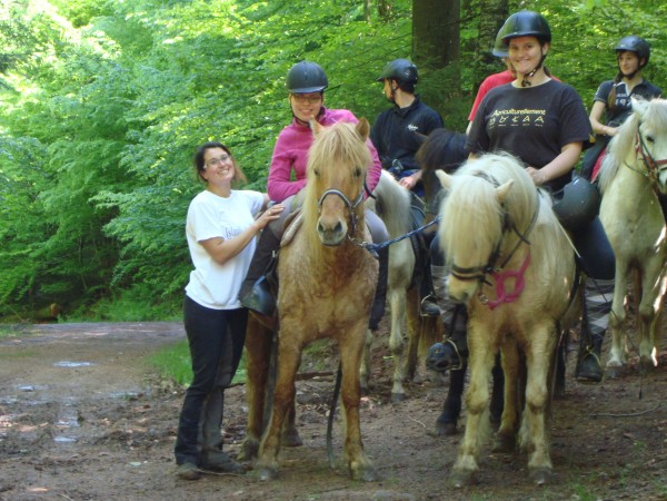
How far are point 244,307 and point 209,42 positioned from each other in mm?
10588

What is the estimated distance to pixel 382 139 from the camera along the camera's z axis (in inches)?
383

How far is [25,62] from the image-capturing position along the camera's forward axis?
54.7 ft

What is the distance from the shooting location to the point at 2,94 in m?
26.8

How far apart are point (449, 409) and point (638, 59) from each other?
428 cm

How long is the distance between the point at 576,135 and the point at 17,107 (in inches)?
1008

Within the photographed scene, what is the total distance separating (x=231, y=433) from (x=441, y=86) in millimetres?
5286

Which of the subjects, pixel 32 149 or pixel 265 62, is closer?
pixel 265 62

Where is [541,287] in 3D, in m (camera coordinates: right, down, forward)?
(1.24, 0.22, 5.48)

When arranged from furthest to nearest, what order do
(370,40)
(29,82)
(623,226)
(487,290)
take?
(29,82) → (370,40) → (623,226) → (487,290)

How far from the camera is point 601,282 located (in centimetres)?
609

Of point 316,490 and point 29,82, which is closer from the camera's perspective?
point 316,490

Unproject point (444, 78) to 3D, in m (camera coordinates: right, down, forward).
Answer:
(1.34, -2.08, 11.17)

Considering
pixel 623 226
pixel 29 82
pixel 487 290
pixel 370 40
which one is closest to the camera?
pixel 487 290

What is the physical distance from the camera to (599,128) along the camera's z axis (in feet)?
31.2

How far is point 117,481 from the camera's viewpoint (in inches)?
248

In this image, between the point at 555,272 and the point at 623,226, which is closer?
the point at 555,272

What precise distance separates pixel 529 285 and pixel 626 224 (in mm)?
3529

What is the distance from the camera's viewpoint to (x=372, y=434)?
7.54 m

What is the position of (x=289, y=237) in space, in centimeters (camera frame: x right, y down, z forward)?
(-29, -9, 616)

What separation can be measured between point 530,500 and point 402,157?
16.7ft

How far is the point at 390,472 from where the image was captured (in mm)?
6207

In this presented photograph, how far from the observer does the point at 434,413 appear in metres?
8.25
